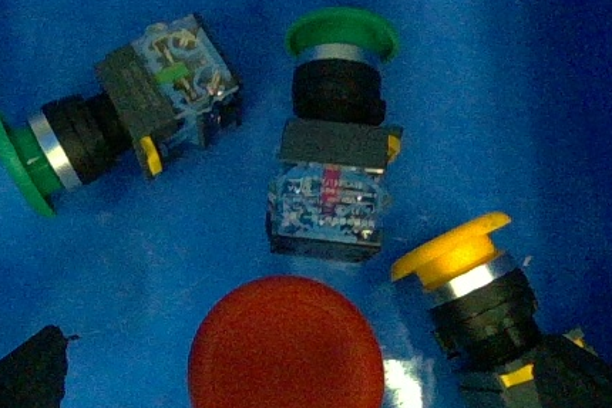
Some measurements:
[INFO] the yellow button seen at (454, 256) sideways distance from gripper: right 5.2 cm
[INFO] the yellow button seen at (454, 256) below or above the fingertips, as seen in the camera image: above
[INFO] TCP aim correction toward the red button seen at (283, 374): left 0.1 cm; down 1.2 cm
